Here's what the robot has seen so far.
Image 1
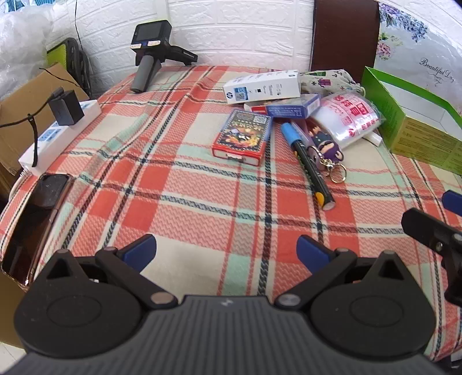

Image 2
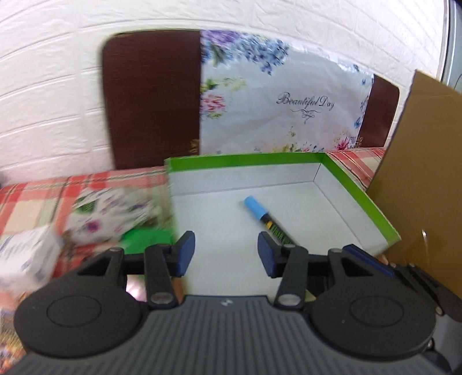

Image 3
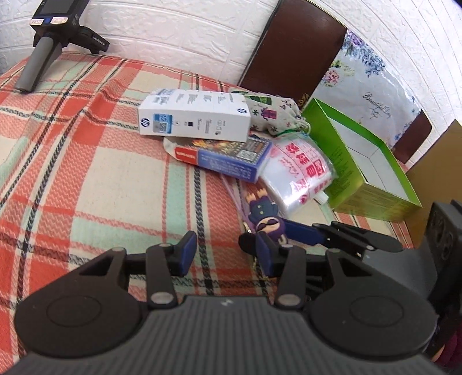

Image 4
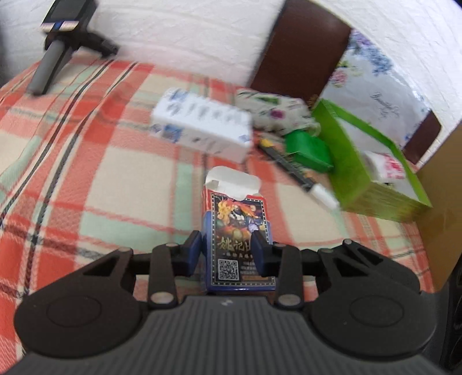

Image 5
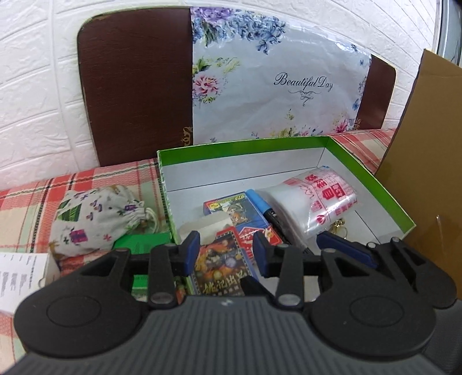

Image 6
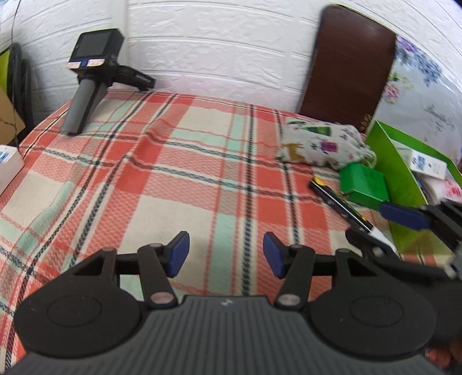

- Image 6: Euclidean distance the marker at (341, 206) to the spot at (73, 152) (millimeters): 337
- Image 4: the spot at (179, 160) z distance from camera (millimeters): 219
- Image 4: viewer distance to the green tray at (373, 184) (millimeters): 221
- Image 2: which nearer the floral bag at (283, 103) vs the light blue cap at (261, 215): light blue cap
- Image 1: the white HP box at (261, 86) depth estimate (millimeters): 281
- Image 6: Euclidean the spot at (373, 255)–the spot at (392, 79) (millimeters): 394
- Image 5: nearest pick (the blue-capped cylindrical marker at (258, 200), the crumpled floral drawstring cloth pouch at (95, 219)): crumpled floral drawstring cloth pouch
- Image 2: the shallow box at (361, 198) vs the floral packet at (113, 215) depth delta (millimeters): 62
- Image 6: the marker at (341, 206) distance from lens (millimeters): 213
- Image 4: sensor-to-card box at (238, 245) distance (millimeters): 147
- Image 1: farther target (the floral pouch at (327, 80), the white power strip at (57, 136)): floral pouch
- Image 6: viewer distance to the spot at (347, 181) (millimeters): 236
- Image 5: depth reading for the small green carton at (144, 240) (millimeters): 196
